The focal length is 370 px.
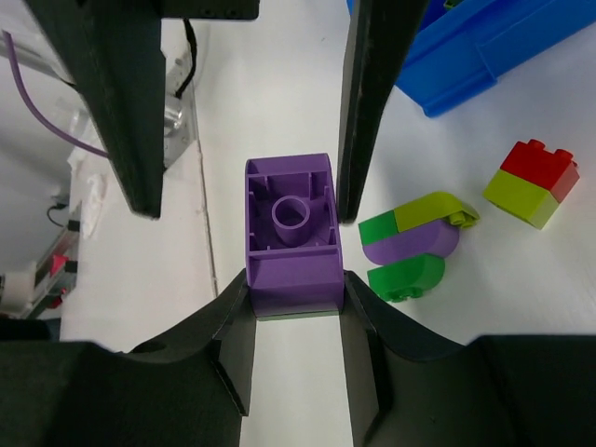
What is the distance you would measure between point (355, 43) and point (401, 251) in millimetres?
182

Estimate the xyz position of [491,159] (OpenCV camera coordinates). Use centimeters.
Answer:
(13.1, -4.8, 25.6)

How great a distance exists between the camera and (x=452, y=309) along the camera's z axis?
0.255m

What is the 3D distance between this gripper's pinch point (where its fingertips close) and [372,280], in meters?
0.134

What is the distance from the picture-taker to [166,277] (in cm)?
54.1

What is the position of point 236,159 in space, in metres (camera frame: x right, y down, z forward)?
(-0.090, -0.089, 0.479)

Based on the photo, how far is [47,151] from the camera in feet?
3.779

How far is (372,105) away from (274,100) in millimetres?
367

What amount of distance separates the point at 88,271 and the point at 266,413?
62.2 cm

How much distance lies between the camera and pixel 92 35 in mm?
92

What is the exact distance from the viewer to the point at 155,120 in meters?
0.126

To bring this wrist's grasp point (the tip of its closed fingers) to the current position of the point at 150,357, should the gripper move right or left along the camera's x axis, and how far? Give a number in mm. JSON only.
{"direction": "left", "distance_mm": 25}

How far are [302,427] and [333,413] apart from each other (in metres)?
0.040

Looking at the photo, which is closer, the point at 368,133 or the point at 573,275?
the point at 368,133

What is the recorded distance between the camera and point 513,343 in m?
0.035

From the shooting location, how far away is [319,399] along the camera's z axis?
0.317m

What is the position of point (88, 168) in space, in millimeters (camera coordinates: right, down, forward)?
(-559, -155, 937)

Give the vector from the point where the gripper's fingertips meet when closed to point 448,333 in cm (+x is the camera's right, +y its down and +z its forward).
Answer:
(10.3, 5.2, 10.5)

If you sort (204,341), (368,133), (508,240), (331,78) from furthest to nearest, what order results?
(331,78), (508,240), (368,133), (204,341)

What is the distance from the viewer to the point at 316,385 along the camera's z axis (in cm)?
32.3

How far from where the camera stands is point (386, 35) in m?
0.092

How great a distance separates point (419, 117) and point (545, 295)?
164 millimetres

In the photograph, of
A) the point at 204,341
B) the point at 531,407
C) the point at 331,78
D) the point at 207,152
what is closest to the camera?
the point at 531,407

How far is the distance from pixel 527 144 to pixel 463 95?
0.250 ft

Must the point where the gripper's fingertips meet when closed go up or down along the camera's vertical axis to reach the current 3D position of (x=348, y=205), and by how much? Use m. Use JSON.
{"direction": "up", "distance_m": 0.029}

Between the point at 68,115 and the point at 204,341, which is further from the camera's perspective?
the point at 68,115

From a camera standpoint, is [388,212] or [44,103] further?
[44,103]
